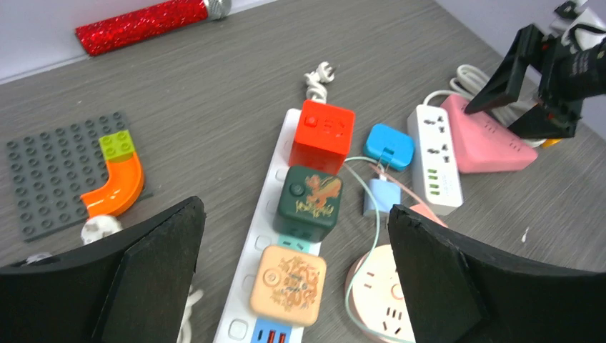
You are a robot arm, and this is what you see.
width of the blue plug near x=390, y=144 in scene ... 6.6 centimetres
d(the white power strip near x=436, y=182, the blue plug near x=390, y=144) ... 7.8 centimetres
